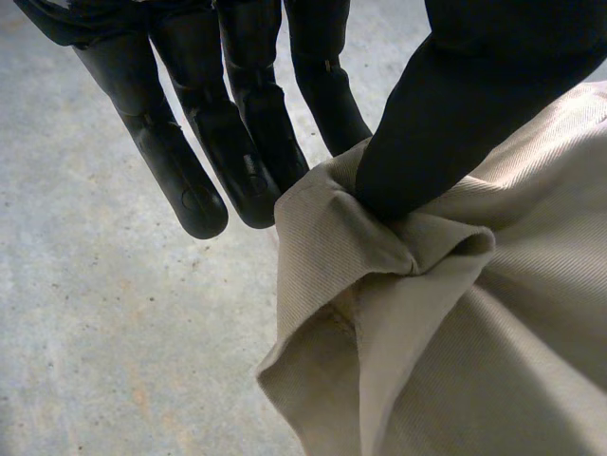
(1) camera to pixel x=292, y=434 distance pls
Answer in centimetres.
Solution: Maybe 63 cm.
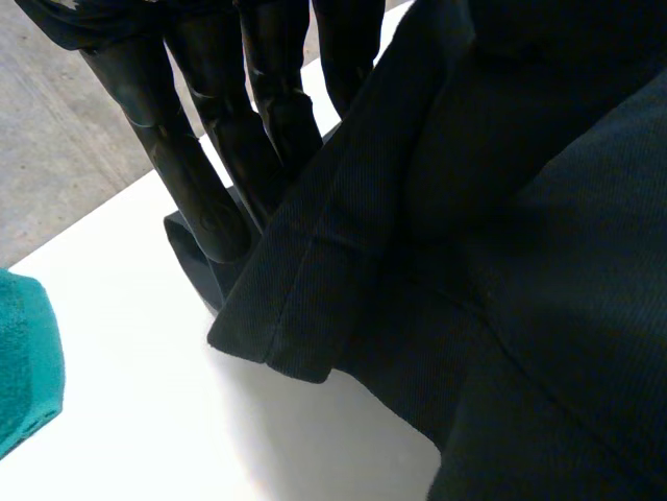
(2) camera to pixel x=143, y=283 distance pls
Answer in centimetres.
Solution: Maybe 26 cm.
